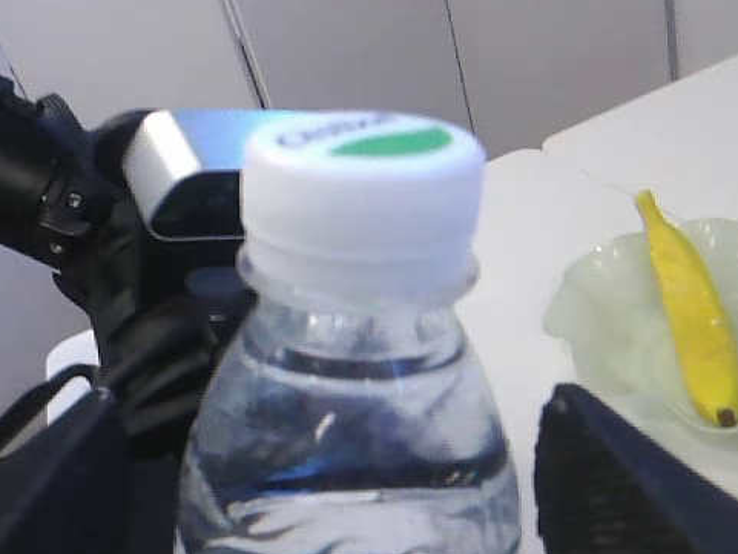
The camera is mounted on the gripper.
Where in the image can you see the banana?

(692, 310)

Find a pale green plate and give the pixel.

(593, 327)

